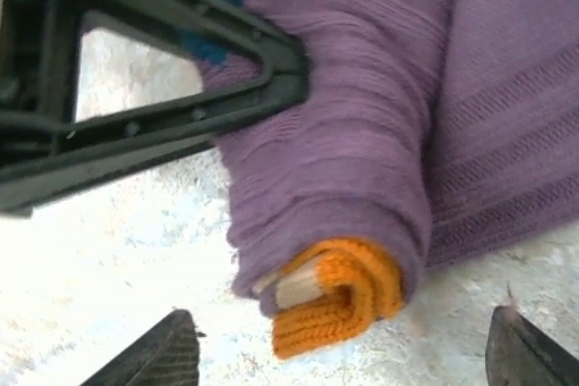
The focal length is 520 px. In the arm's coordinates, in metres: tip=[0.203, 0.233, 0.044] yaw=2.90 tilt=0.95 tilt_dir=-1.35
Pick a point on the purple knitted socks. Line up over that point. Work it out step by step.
Purple knitted socks: pixel (340, 109)
Going straight down, the gripper lands at: (368, 338)
Error right in the image ≈ -0.003 m
Error up in the image ≈ 0.050 m
Image right, in the arm's axes = (cos(yaw), sin(yaw)) = (cos(2.90), sin(2.90)) = (-0.971, 0.239)
Image up, in the arm's axes = (-sin(yaw), cos(yaw)) = (-0.239, -0.971)
Move = error right × image right + error up × image up = -0.003 × (-0.971, 0.239) + 0.050 × (-0.239, -0.971) = (-0.009, -0.049) m
New position = tip + move = (0.203, 0.233) + (-0.009, -0.049) = (0.194, 0.184) m
Distance to move = √((-0.009)² + (-0.049)²) = 0.050 m
Lined up to begin with (within 0.02 m)? 0.050 ≥ 0.02, so no
